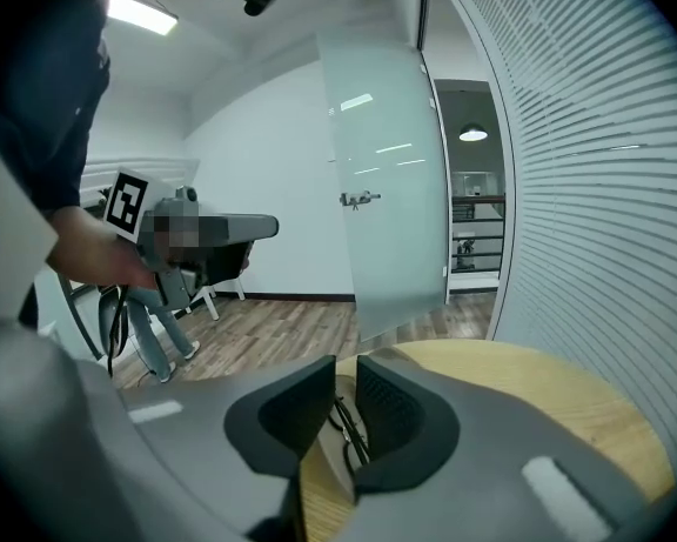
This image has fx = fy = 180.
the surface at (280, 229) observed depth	1.86 metres.
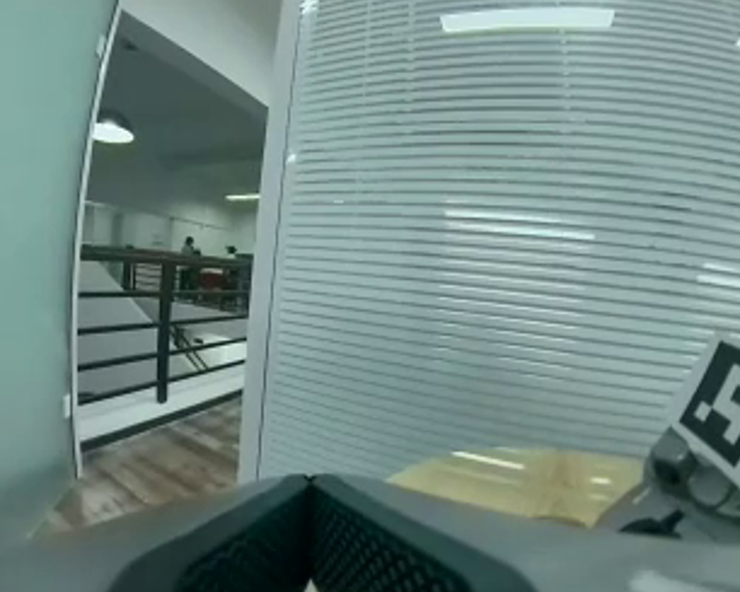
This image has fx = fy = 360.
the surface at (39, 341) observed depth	0.89 metres.
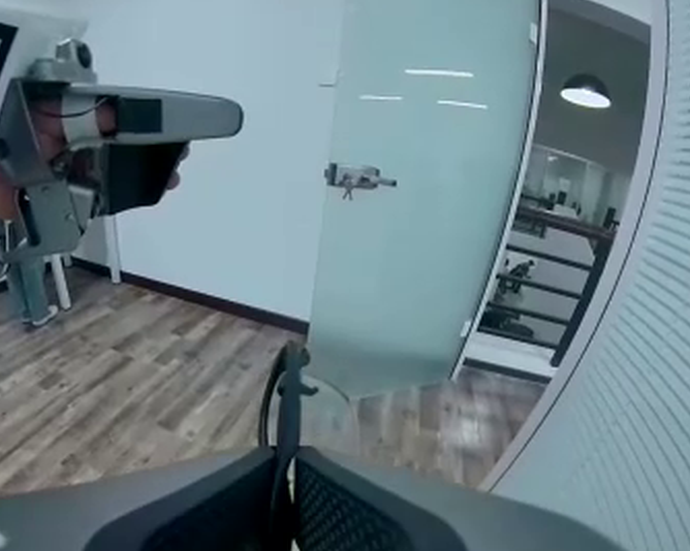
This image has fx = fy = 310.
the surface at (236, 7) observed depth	1.35 metres.
